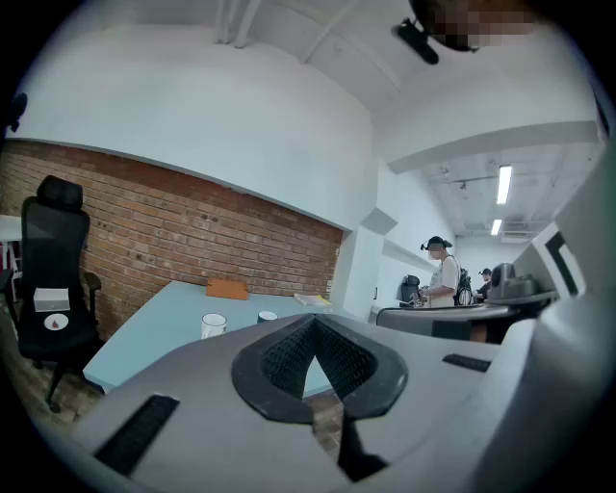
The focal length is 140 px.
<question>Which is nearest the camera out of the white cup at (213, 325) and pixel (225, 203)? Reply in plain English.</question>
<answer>The white cup at (213, 325) sits closer.</answer>
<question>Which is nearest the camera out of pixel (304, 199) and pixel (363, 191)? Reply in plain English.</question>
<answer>Pixel (304, 199) sits closer.</answer>
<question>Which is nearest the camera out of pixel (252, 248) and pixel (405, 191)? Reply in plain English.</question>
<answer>Pixel (252, 248) sits closer.</answer>
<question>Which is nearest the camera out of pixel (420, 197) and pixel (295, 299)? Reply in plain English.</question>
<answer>Pixel (295, 299) sits closer.</answer>
